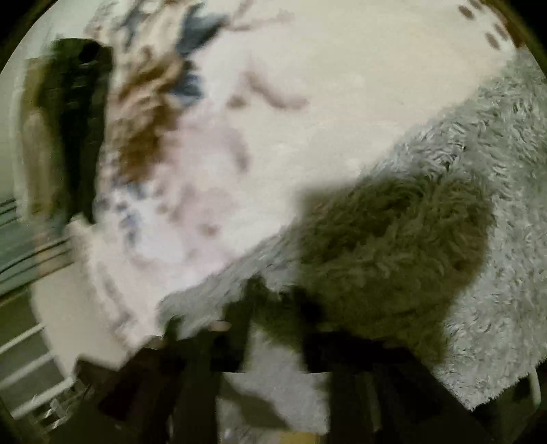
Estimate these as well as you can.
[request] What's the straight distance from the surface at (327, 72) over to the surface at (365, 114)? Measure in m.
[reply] The estimated distance from the surface at (365, 114) to the surface at (327, 72) is 0.034 m.
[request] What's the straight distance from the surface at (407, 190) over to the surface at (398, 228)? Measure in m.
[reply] The estimated distance from the surface at (398, 228) to the surface at (407, 190) is 0.019 m.
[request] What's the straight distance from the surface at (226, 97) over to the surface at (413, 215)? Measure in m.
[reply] The estimated distance from the surface at (413, 215) to the surface at (226, 97) is 0.139 m.
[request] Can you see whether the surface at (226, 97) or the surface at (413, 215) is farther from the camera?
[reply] Given the surface at (226, 97) and the surface at (413, 215), the farther one from the lens is the surface at (226, 97).
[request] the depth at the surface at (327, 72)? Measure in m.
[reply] The surface at (327, 72) is at a depth of 0.093 m.
